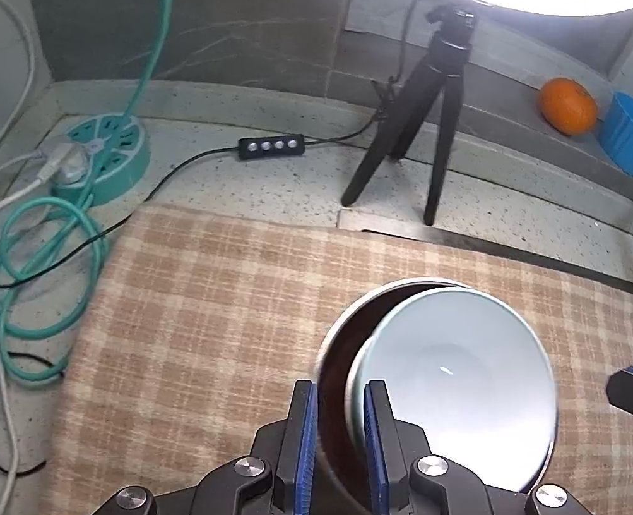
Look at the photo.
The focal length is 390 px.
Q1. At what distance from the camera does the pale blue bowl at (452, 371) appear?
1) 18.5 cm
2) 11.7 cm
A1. 1

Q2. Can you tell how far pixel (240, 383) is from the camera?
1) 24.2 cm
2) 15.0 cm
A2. 1

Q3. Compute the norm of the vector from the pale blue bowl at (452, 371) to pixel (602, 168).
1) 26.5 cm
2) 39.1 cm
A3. 2

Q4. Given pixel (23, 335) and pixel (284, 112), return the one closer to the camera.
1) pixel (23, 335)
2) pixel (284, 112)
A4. 1

